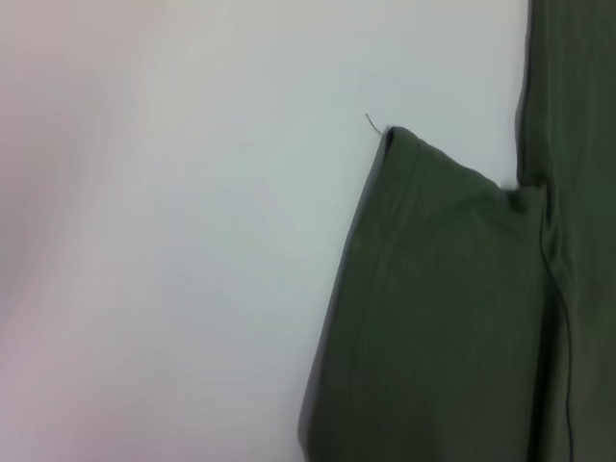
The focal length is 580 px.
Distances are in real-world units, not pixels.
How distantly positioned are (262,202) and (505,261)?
0.133m

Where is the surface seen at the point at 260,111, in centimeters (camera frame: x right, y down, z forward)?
(-1.6, -4.8, 22.7)

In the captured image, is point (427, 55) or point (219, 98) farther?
point (427, 55)

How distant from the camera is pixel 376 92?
0.852ft

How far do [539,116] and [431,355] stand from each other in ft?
0.535

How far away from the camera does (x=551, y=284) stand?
296 millimetres

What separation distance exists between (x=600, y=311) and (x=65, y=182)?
268 millimetres

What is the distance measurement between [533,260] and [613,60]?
0.623ft

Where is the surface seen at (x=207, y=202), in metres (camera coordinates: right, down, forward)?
(-0.033, -0.011, 0.206)

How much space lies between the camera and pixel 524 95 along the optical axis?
33.2 centimetres

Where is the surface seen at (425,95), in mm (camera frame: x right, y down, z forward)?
(59, -66, 278)

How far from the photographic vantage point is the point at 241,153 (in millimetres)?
218

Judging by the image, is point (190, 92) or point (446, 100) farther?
point (446, 100)

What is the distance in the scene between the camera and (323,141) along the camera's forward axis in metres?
0.239

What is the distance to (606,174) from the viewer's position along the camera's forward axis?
13.75 inches

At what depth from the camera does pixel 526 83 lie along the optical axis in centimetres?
33.5

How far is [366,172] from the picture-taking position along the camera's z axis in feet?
0.813

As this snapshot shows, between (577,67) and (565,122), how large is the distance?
50 mm

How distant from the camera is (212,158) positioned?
21.1cm

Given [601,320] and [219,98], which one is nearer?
[219,98]

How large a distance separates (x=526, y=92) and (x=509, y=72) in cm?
1.8
